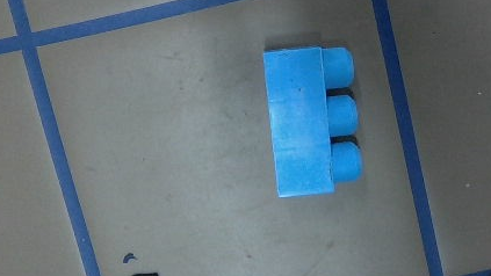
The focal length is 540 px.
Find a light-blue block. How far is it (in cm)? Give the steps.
Location: (307, 116)
Edges: (307, 47), (320, 193)
Apparent span = √((320 - 307)² + (193 - 47)²) = 147 px
Physical span ≈ 9.5 cm
Distance from the camera = focal length · physical span / apparent span = 540 · 9.5 / 147 = 34.9 cm
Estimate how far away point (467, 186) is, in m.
0.383
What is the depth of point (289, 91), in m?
0.341
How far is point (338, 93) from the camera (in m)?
0.372
